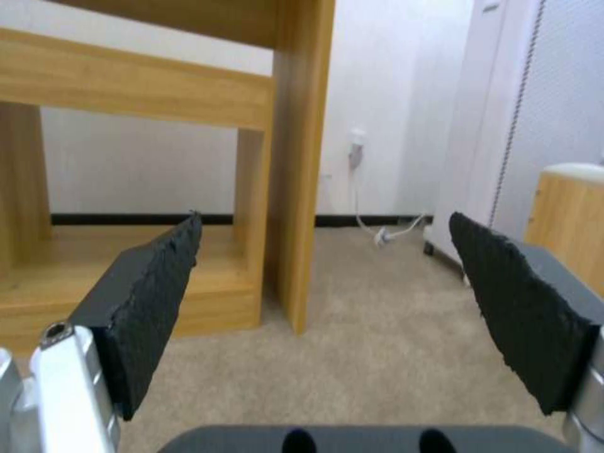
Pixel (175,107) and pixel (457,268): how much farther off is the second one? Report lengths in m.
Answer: Roughly 0.72 m.
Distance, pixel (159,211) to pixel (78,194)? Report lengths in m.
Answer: I'd say 0.29 m.
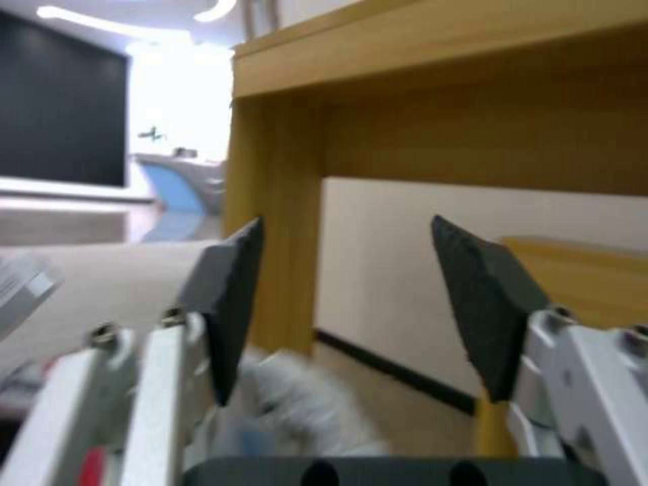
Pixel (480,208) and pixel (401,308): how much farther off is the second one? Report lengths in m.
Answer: Roughly 0.19 m.
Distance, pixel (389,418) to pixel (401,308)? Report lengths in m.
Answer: I'd say 0.37 m.
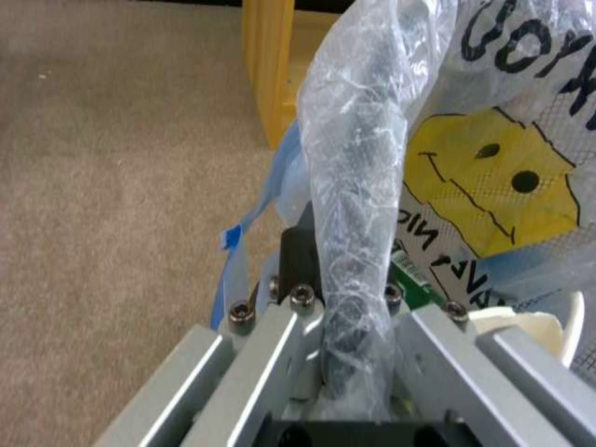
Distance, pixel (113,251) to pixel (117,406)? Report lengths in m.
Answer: I'd say 0.20 m.
